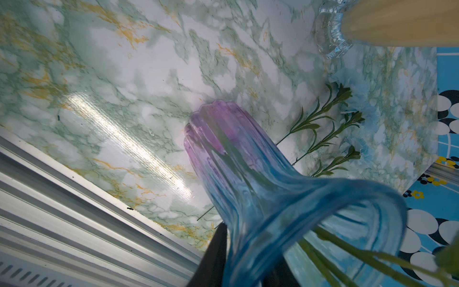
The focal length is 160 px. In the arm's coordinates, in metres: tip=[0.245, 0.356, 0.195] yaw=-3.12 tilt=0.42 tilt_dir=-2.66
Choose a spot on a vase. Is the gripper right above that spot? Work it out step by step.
Vase: pixel (397, 23)
Where the gripper would land: (197, 142)
Error right in the picture ≈ 0.198 m
Error up in the picture ≈ 0.140 m
Picture right, in the arm's axes = (cos(yaw), sin(yaw)) = (cos(-3.12), sin(-3.12)) = (-1.000, -0.022)
Picture up, in the arm's axes = (-sin(yaw), cos(yaw)) = (0.022, -1.000)
Move = error right × picture right + error up × picture up = 0.198 × (-1.000, -0.022) + 0.140 × (0.022, -1.000) = (-0.195, -0.144) m
New position = tip + move = (0.245, 0.356) + (-0.195, -0.144) = (0.050, 0.212) m
Length of the move = √((-0.195)² + (-0.144)²) = 0.242 m
Lined up (within 0.02 m)? 0.242 ≥ 0.02, so no
